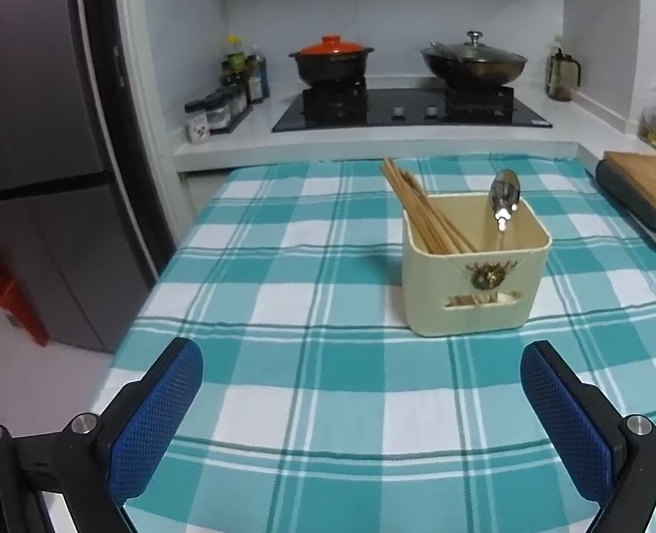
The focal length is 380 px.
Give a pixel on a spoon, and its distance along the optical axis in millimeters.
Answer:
(504, 202), 373 millimeters

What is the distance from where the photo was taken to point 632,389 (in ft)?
0.912

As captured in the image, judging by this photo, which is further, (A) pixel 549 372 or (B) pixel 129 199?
(B) pixel 129 199

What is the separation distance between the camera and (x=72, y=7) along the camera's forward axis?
52.5 cm

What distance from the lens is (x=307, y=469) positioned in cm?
28.7

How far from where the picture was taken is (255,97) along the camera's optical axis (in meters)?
1.053

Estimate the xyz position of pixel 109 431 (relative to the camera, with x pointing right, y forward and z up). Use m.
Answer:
(-0.049, 0.069, -0.037)

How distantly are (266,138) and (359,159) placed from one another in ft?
0.692

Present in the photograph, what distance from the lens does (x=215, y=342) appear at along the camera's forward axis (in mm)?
410

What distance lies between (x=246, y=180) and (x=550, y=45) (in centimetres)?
103.1

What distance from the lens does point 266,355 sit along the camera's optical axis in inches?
15.36

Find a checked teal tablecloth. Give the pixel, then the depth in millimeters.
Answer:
[300,380], 362 millimeters

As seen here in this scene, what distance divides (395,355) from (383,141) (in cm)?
48.1

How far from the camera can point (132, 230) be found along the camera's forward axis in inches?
33.23

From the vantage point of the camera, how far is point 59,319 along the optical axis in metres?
1.160

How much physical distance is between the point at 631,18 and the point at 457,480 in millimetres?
1002

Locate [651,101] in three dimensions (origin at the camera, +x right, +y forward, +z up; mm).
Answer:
(774, 599, 381)

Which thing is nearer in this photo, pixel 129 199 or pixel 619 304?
pixel 619 304

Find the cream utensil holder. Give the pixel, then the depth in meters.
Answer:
(477, 282), 0.332 meters
